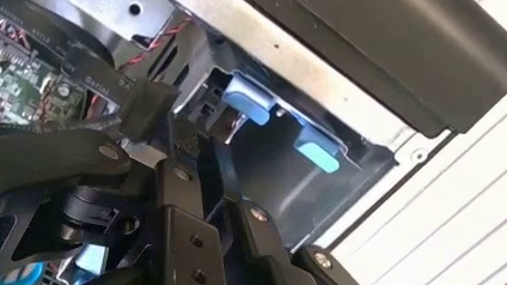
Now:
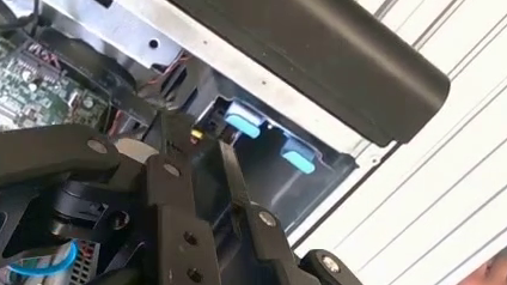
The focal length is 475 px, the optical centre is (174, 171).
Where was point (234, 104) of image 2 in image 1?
[236, 80]
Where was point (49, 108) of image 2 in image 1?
[18, 96]
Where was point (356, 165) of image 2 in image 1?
[395, 162]
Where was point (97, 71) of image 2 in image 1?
[72, 49]
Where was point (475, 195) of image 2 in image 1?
[505, 203]
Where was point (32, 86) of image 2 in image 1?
out of view
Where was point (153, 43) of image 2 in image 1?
[134, 8]
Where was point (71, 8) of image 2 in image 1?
out of view
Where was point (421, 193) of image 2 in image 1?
[444, 199]
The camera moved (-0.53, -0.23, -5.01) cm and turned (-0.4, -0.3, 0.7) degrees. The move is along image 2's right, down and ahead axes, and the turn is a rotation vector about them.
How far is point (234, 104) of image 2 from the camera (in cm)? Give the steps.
In image 1: (236, 80)
Lens distortion: small
Without the rotation = (236, 80) rotated by (0.4, 0.3, -0.7) degrees = (237, 76)
Parallax in y = 76 - 104 = -28 px
Pixels from centre = 76 - 171 = -95 px
Depth = (focal length * move down - pixels from centre * move ahead) / parallax = (475 * (-0.23) - (-95) * (-5.01)) / (-28) = (-109.25 - 475.95) / (-28) = -585.2 / (-28) = 20.9 cm
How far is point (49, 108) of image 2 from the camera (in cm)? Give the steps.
In image 1: (18, 96)
Lens distortion: small
Without the rotation = (18, 96) rotated by (0.4, 0.3, -0.7) degrees = (20, 95)
Parallax in x = 20 - 49 = -29 px
Pixels from centre = 20 - 174 = -154 px
Depth = (focal length * move right - pixels from centre * move ahead) / parallax = (475 * (-0.53) - (-154) * (-5.01)) / (-29) = (-251.75 - 771.54) / (-29) = -1023.29 / (-29) = 35.3 cm
